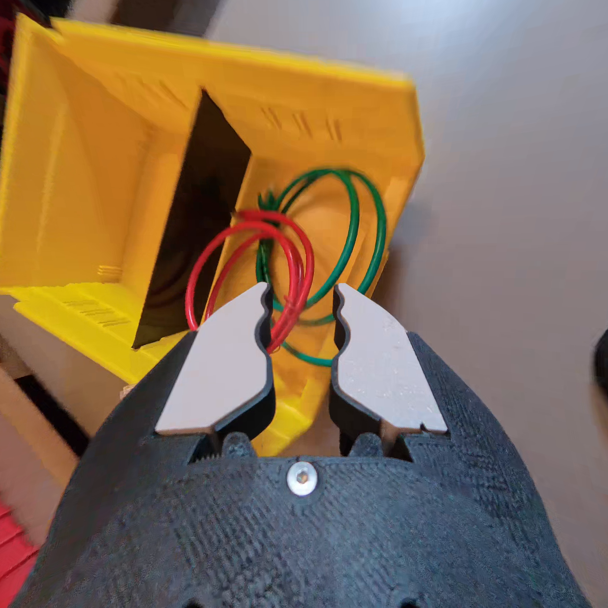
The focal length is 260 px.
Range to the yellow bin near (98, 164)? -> 24.8 cm
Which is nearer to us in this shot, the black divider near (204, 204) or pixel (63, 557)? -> pixel (63, 557)
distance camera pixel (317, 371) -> 19.0 cm
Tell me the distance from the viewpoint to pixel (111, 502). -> 4.9 cm
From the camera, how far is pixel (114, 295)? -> 27.4 cm
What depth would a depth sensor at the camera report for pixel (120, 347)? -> 20.3 cm
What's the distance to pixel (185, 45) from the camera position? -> 14.3 cm
